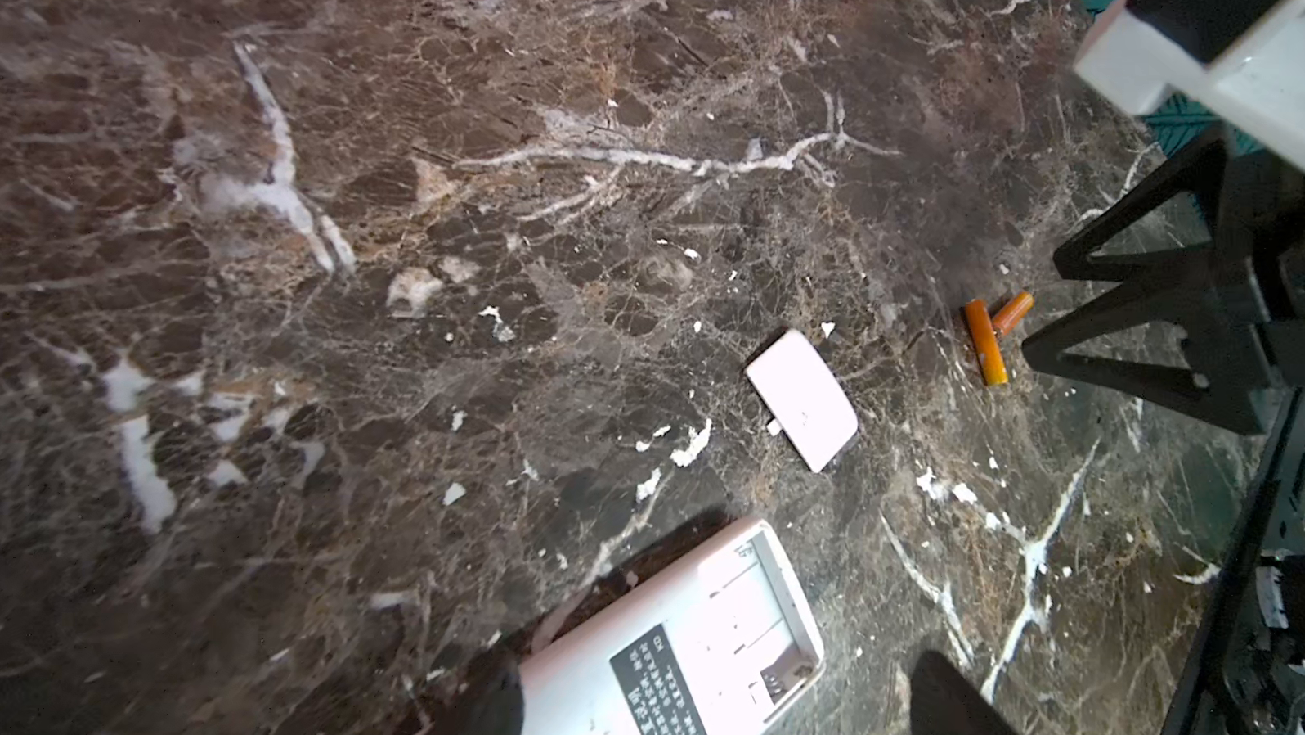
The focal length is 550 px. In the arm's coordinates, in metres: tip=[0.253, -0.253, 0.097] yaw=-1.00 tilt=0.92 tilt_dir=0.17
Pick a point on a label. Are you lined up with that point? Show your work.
Label: at (644, 665)
Where the gripper would land if lowered vertically: (591, 649)
Error right in the image ~ 0.016 m
Error up in the image ~ -0.005 m
Image right, in the arm's axes = (cos(yaw), sin(yaw)) = (cos(-1.00), sin(-1.00)) = (0.540, -0.841)
Image up, in the arm's axes = (-sin(yaw), cos(yaw)) = (0.841, 0.540)
Move = error right * image right + error up * image up = 0.016 * (0.540, -0.841) + (-0.005) * (0.841, 0.540) = (0.004, -0.016) m
New position = tip + move = (0.253, -0.253) + (0.004, -0.016) = (0.257, -0.269) m
Distance to move = sqrt(0.004**2 + (-0.016)**2) = 0.016 m
Lined up (within 0.02 m)? 0.016 < 0.02, so yes
